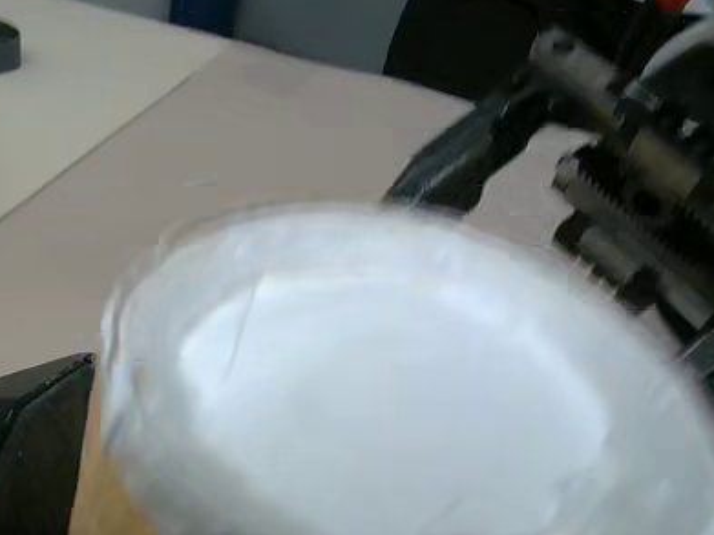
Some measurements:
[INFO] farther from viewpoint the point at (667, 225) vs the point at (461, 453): the point at (667, 225)
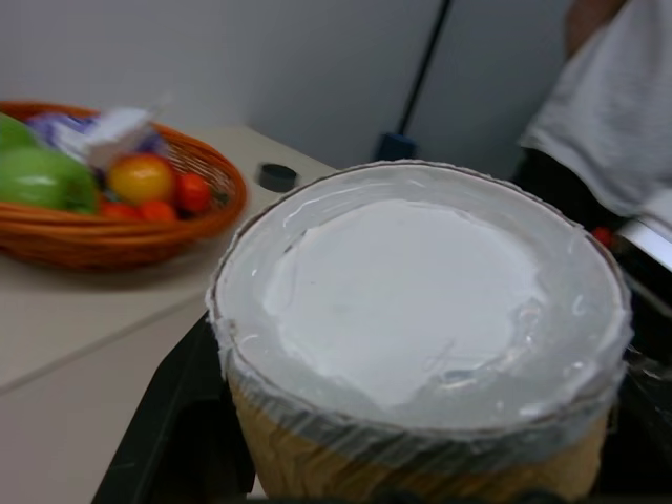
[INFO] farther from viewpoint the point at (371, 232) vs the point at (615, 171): the point at (615, 171)
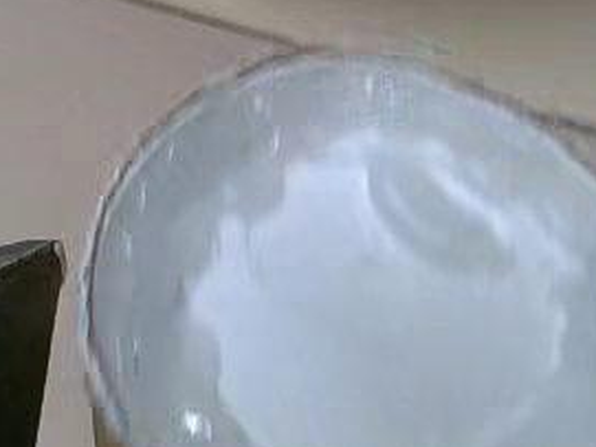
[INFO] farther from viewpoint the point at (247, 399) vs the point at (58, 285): the point at (58, 285)
